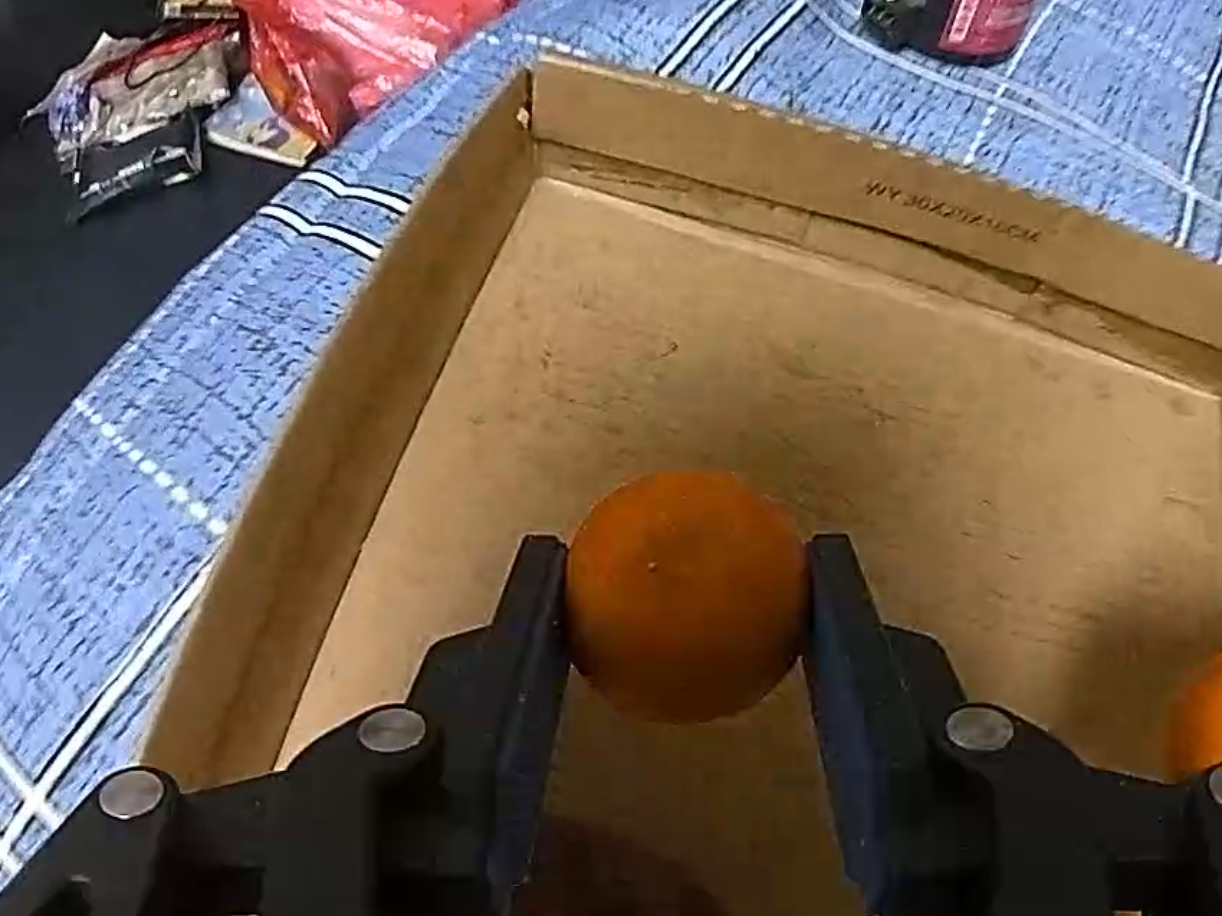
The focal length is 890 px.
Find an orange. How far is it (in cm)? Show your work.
Pixel: (682, 568)
Edge pixels: (565, 597), (805, 597)
Size in pixels = 805 - 565 = 240 px
Real size ~ 3.0 cm
Depth = focal length * real size / size in pixels = 890 * 3.0 / 240 = 11.1 cm
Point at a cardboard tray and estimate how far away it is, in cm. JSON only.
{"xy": [1066, 445], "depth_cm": 19.4}
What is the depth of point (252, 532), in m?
0.13
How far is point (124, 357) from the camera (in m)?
0.18
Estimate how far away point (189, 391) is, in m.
0.17
